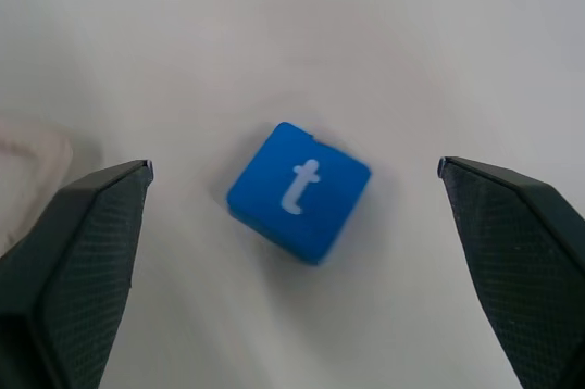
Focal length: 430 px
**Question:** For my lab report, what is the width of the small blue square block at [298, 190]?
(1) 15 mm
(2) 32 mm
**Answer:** 2

